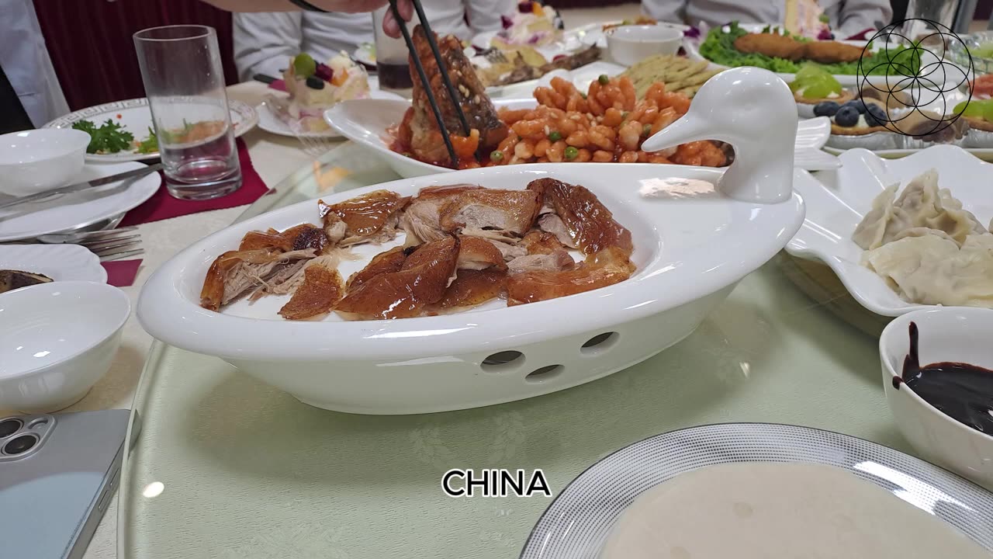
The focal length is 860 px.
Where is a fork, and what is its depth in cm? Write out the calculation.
Pixel: (102, 241)
Edge pixels: (38, 237), (144, 250)
Size in pixels = sqrt((144 - 38)^2 + (250 - 237)^2) = 107 px
True size ≈ 7.6 cm
Depth = focal length * true size / size in pixels = 860 * 7.6 / 107 = 61.1 cm
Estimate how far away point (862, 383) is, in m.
0.441
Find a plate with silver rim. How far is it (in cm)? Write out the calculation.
Pixel: (141, 123)
Edge pixels: (43, 127), (256, 117)
Size in pixels = sqrt((256 - 43)^2 + (127 - 117)^2) = 213 px
True size ≈ 19.6 cm
Depth = focal length * true size / size in pixels = 860 * 19.6 / 213 = 79.1 cm
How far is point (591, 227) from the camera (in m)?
0.472
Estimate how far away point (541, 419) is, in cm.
42.7
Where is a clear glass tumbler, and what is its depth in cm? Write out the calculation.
Pixel: (190, 109)
Edge pixels: (170, 27), (208, 198)
Size in pixels = sqrt((208 - 170)^2 + (198 - 27)^2) = 175 px
True size ≈ 13.8 cm
Depth = focal length * true size / size in pixels = 860 * 13.8 / 175 = 67.8 cm
